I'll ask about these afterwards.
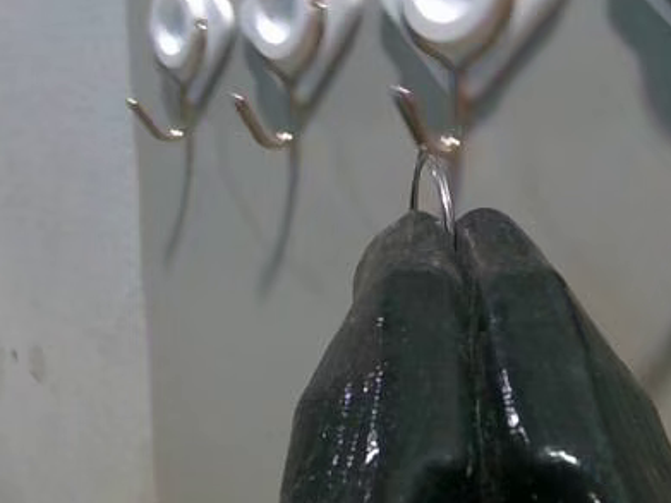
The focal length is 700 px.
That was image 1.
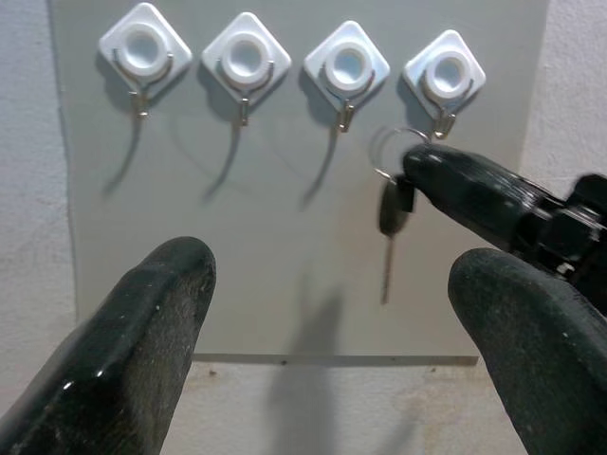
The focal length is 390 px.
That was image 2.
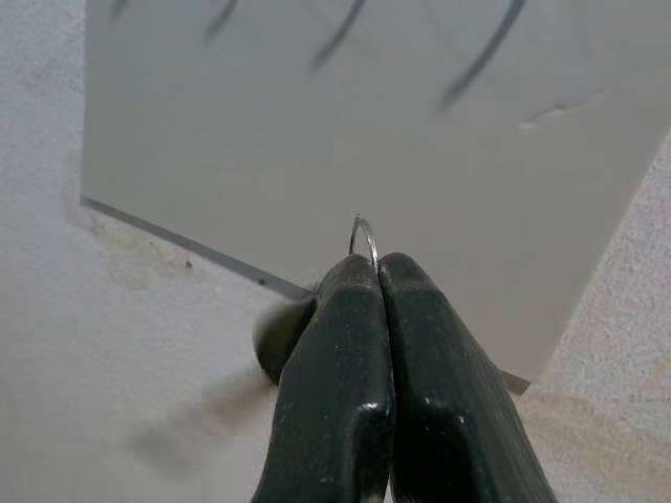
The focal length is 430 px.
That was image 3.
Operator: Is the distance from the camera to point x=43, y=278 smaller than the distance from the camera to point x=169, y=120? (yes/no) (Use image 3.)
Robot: no
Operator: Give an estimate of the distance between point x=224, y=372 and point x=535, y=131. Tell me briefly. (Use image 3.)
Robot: Straight line: 20.5 cm.
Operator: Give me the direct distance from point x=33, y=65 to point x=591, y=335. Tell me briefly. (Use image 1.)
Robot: About 33.3 cm.
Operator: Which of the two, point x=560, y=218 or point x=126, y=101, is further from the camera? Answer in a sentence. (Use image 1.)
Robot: That would be point x=126, y=101.
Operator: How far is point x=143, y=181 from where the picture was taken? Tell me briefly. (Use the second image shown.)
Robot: About 23.9 cm from the camera.
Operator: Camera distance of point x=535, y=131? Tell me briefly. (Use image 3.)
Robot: Depth: 15.8 cm.
